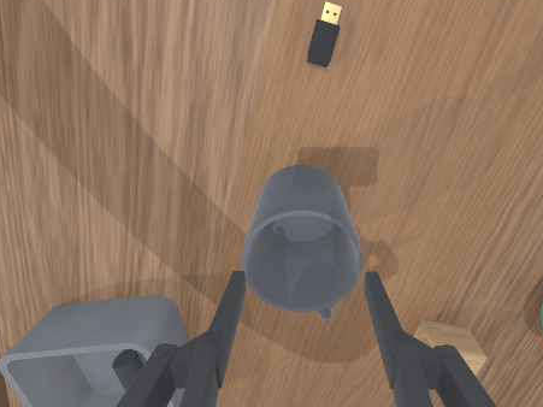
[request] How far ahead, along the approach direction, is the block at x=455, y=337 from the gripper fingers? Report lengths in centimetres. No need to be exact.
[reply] 10
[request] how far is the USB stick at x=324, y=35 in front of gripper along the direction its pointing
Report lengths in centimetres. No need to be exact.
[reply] 11
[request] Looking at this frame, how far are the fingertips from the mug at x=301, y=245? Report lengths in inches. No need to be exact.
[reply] 5
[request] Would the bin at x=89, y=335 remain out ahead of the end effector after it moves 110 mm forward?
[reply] No.
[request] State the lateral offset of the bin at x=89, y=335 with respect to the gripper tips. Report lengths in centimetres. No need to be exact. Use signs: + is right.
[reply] -19
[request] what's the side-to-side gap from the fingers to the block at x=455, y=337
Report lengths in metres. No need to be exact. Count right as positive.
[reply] +0.15
